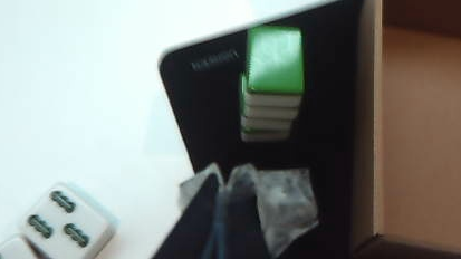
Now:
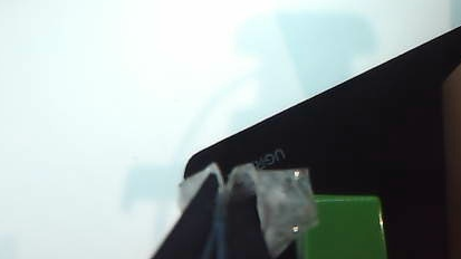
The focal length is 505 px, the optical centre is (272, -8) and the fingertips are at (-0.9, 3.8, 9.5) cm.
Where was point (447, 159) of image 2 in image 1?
[356, 65]
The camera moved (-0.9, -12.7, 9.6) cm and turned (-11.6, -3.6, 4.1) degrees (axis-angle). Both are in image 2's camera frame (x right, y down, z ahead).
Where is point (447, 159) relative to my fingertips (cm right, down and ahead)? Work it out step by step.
Same point in image 1: (356, 65)
Lens distortion: small
Corrected for the turn = (356, 65) rotated by (11.6, 3.6, -4.1) degrees = (390, -45)
Shift in y = -45 - 159 = -204 px
Pixels from centre = -45 - (-8) = -37 px
Depth = (focal length * move down - pixels from centre * move ahead) / shift = (505 * (-12.7) - (-37) * 9.6) / (-204) = (-6413.5 - (-355.2)) / (-204) = -6058.3 / (-204) = 29.7 cm
Right of the camera ~ 10.2 cm
Down from the camera ~ 9.7 cm
From the fingertips = (right, down, depth) - fingertips = (10.2, 9.7, 29.7) - (-0.9, 3.8, 9.5) = (11.1, 5.9, 20.2) cm
Is that point where the fingertips would close? no
